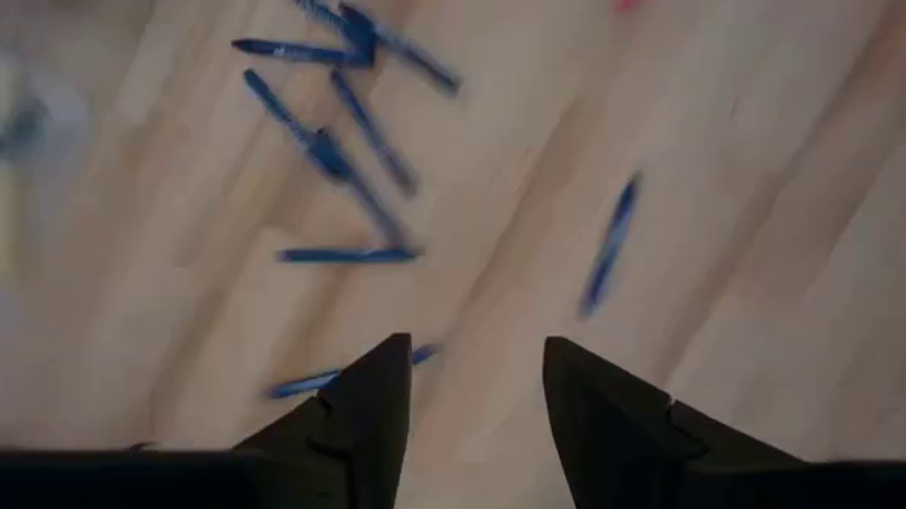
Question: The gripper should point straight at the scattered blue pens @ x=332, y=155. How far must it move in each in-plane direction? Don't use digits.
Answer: left: eight centimetres and up: two centimetres

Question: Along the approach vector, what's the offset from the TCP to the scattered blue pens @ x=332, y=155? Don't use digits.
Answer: twenty-one centimetres

